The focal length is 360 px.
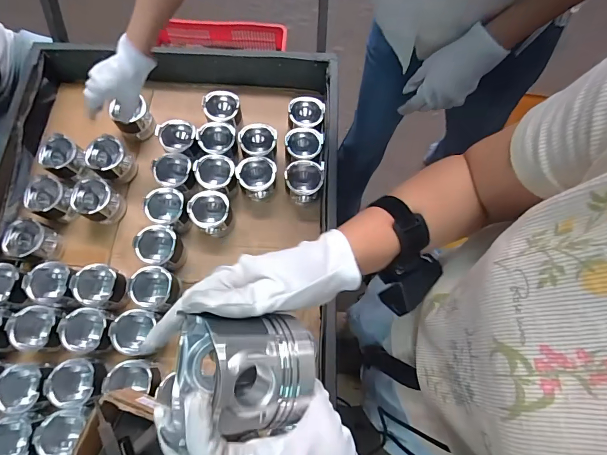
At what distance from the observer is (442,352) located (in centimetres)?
34.9

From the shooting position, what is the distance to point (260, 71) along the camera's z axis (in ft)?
3.16

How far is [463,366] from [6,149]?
93.6cm

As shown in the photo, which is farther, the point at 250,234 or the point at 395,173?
the point at 395,173

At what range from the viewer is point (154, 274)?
0.72 meters

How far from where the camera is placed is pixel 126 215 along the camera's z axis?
832 millimetres

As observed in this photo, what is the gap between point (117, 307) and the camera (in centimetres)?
74.8

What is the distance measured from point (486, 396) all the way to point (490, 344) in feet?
0.13

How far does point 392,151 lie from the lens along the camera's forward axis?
1571mm

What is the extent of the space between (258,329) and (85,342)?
23.24 inches

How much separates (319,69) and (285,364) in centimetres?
86.6

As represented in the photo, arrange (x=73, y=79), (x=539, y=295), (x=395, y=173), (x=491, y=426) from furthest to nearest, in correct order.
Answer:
(x=395, y=173) > (x=73, y=79) > (x=491, y=426) > (x=539, y=295)

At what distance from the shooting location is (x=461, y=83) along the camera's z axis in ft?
1.83

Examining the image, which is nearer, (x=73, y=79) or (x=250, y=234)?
(x=250, y=234)

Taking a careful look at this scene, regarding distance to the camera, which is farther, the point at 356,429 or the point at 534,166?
the point at 356,429

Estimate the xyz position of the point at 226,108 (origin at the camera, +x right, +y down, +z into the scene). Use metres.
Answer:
(-0.190, -0.297, 0.905)

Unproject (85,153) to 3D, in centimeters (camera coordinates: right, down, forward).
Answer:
(-48.4, -16.3, 81.0)

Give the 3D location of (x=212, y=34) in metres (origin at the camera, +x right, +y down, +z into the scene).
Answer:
(-0.451, -0.956, 1.803)

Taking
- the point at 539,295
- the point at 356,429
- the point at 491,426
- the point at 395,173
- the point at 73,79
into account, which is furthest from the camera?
the point at 395,173

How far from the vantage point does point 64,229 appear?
82.3 centimetres

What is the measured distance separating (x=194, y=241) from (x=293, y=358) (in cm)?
58.2

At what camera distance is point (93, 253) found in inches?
31.37

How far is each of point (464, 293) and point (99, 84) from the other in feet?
2.18
